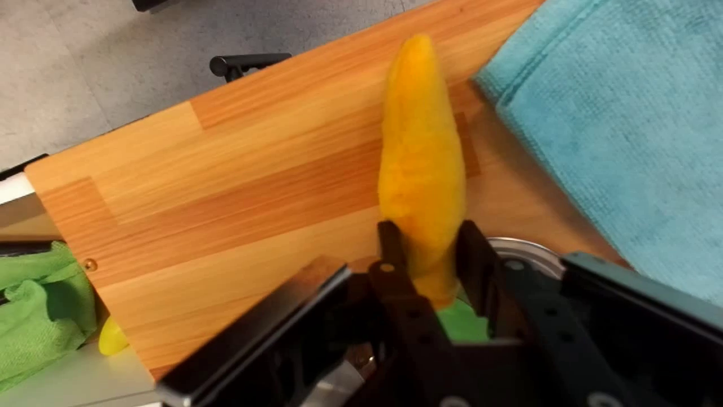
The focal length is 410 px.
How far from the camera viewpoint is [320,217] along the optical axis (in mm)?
205

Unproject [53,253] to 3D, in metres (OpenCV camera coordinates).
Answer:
(-0.246, 0.039, 0.330)

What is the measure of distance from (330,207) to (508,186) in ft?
0.275

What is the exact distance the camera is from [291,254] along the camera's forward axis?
214 mm

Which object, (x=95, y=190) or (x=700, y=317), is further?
(x=95, y=190)

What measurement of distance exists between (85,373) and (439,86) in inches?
14.07

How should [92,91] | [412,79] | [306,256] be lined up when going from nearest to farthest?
[412,79] < [306,256] < [92,91]

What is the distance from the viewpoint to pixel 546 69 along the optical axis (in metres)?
0.154

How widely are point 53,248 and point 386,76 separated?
309 mm

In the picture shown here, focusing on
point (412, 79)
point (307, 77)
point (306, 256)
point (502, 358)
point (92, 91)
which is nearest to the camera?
point (502, 358)

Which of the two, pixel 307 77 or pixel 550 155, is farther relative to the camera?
pixel 307 77

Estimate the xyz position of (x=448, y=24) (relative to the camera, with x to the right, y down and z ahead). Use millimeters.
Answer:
(35, -74, 169)

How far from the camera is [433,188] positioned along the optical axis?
149mm

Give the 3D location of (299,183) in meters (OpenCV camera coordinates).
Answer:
(-0.031, -0.010, 0.201)

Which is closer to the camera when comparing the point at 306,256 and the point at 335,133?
the point at 335,133

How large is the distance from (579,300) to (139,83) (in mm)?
844

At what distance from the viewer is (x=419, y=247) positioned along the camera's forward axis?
0.506ft

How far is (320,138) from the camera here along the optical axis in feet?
0.631

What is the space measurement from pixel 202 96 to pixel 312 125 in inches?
2.11

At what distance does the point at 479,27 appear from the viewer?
0.168 metres

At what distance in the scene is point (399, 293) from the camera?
0.362ft

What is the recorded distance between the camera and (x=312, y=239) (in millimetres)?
210

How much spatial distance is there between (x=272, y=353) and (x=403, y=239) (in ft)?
0.249
